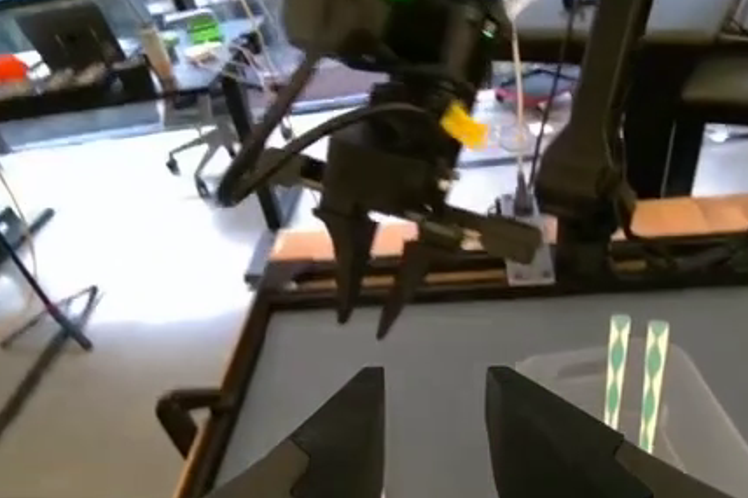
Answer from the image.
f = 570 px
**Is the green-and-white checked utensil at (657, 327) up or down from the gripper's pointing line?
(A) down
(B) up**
A

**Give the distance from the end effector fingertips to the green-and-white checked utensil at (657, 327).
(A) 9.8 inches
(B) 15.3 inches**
B

